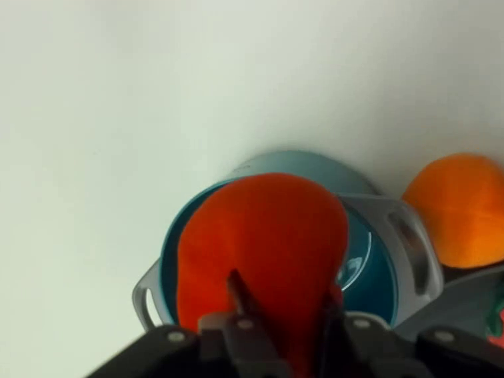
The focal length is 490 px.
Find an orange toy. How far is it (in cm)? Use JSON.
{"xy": [466, 197], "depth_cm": 22.5}
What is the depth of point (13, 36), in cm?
32.5
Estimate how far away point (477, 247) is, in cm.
22.7
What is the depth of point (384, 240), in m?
0.205
